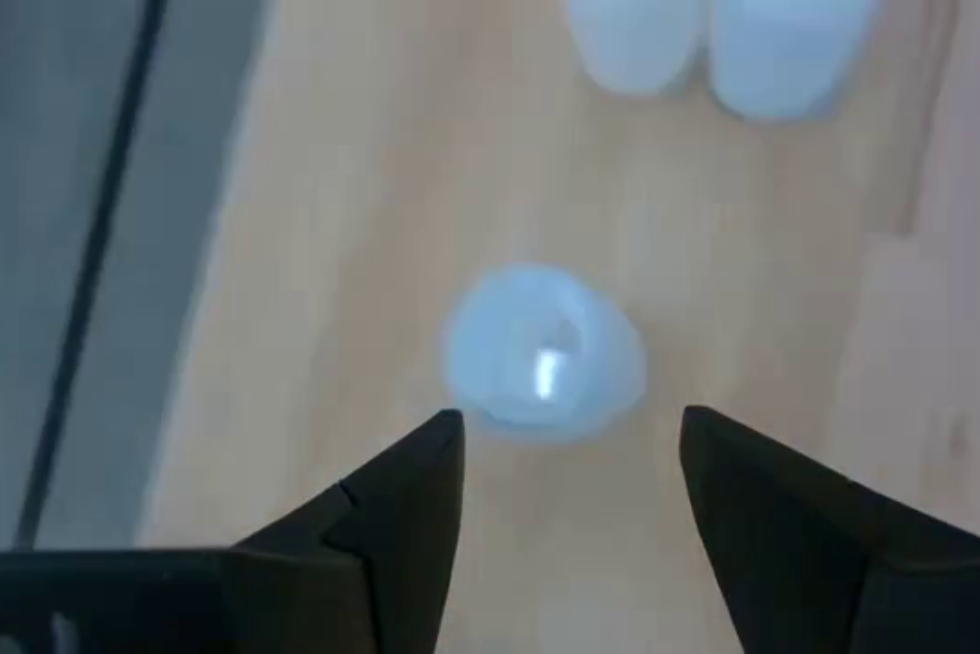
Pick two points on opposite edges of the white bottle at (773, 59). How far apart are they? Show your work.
Real span ≈ 3.4 cm
Endpoints: (710, 59), (855, 59)
Span in the image = 855 − 710 = 145 px
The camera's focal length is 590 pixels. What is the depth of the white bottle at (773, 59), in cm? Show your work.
Distance = focal length × real span ÷ span in the image = 590 × 3.4 ÷ 145 = 13.8 cm
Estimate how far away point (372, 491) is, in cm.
7.2
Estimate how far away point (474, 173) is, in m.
0.170
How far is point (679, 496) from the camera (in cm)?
14.7
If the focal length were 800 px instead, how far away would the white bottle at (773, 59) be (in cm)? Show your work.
Distance = focal length × real span ÷ span in the image = 800 × 3.4 ÷ 145 = 18.8 cm
